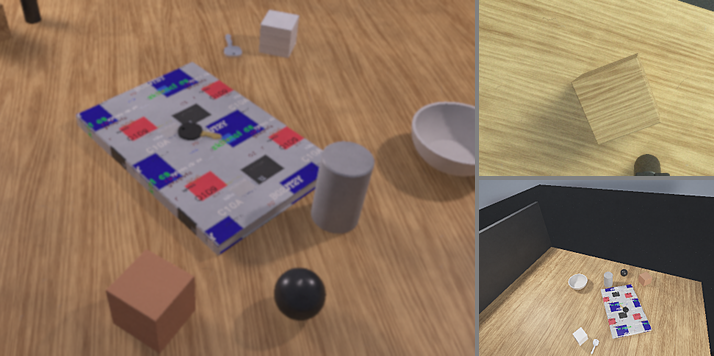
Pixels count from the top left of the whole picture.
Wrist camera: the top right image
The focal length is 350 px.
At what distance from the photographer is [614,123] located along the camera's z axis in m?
0.251

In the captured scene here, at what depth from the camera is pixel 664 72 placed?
289 millimetres

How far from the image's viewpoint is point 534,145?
314 millimetres

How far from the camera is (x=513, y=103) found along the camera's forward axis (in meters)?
0.310

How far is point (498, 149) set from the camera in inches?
12.54

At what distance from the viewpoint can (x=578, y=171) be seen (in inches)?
12.32

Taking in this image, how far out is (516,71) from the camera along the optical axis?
1.001ft

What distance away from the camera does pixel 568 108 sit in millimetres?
305
